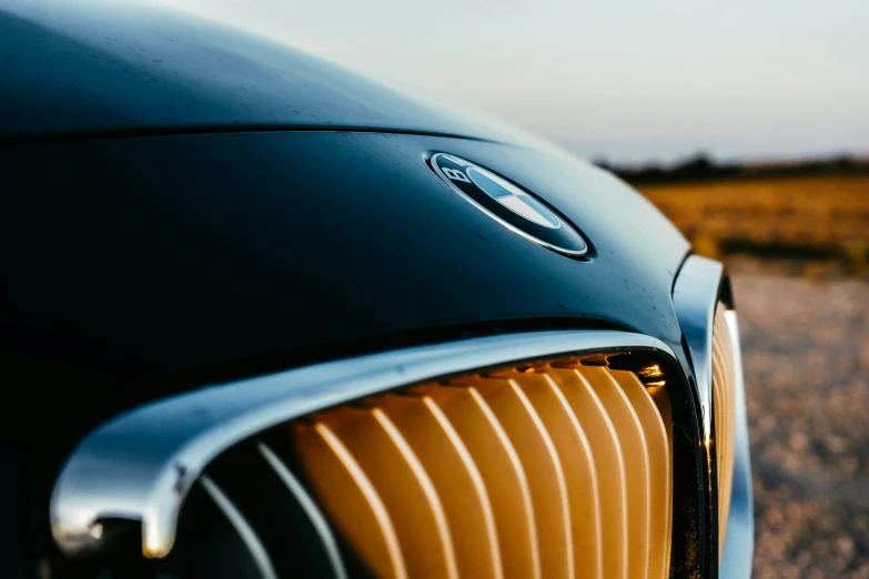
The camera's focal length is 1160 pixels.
Query: Say which is more distant from the camera: the bmw roundel badge at (x=509, y=205) or the chrome grille surround at (x=242, y=410). Format: JSON
Result: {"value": "bmw roundel badge"}
Query: farther from camera: the spot at pixel (x=134, y=483) or the spot at pixel (x=455, y=317)? Format: JSON
Result: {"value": "spot at pixel (x=455, y=317)"}
Query: Estimate the distance from the camera to the spot at pixel (x=151, y=495). (Unit: inches) Format: JSON
Result: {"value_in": 14.8}
Query: Could you estimate how far the spot at pixel (x=351, y=443) is from the camera in inches? Format: JSON
Result: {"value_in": 16.7}
Query: distance the bmw roundel badge at (x=509, y=205) and the chrome grille surround at (x=242, y=410)
(Unit: inches) Format: JSON
Result: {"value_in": 8.4}
